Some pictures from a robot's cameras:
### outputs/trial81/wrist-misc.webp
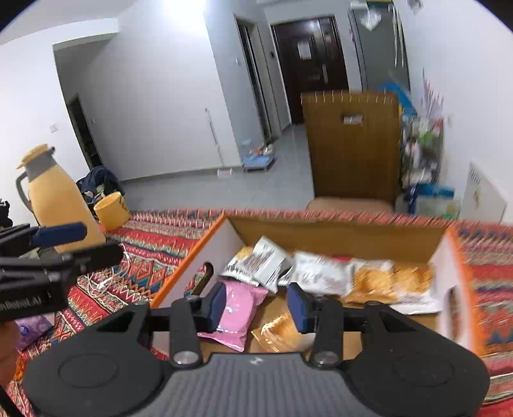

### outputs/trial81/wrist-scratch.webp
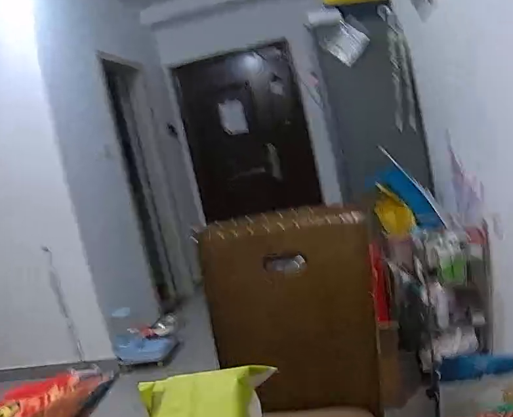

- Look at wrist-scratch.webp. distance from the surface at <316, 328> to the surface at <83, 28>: 302.3 cm
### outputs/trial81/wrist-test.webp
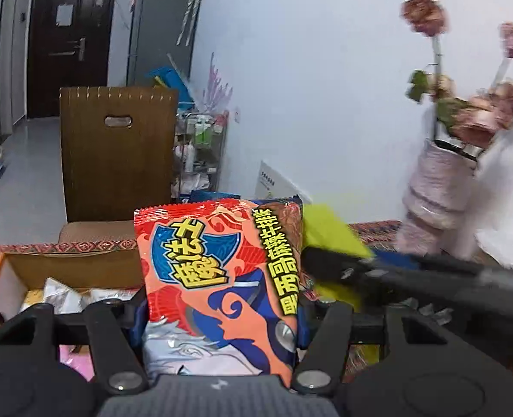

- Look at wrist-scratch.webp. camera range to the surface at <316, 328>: 104.3 cm
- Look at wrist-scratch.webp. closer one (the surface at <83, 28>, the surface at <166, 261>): the surface at <83, 28>
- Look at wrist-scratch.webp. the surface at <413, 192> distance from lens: 234.7 cm
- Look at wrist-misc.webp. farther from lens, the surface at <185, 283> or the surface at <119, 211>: the surface at <119, 211>
